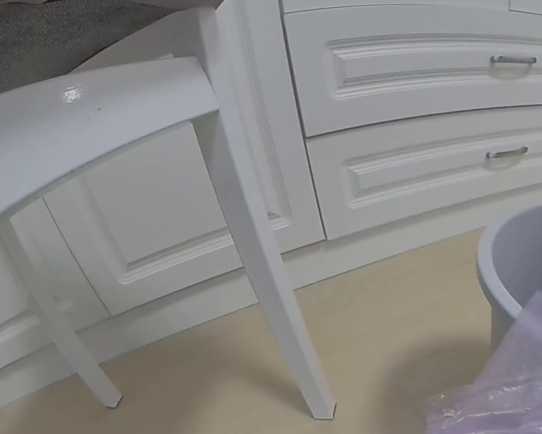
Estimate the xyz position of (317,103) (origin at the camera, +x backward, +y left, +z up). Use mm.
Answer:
(-527, -63, 173)

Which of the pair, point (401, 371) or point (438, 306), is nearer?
point (401, 371)

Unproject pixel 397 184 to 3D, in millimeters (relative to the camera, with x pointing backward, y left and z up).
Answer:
(-593, -221, 66)

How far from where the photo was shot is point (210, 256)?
589 millimetres

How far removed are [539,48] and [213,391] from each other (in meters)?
0.842

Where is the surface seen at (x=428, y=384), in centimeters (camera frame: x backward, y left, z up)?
(-35.5, -18.8, -20.9)

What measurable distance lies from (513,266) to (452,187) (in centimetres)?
42.6

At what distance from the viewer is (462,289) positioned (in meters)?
0.496

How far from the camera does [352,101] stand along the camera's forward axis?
0.528 metres

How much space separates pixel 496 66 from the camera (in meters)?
0.519

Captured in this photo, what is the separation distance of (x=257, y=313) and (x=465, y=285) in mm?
379

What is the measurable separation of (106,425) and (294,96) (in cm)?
57.7

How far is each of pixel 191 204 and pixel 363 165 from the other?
28.4 cm

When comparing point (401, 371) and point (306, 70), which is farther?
point (306, 70)

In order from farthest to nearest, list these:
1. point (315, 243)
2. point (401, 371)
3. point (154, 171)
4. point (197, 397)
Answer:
point (315, 243) > point (154, 171) > point (197, 397) > point (401, 371)

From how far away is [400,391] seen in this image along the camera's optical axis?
36.2 cm

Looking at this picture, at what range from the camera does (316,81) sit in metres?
0.514

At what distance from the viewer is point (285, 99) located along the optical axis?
52.2cm

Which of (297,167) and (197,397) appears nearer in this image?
(197,397)

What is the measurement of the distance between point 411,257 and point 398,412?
1.176 ft

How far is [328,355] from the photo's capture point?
1.524 ft

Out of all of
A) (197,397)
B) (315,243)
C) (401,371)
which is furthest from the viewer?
(315,243)

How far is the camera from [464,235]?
64.6 centimetres
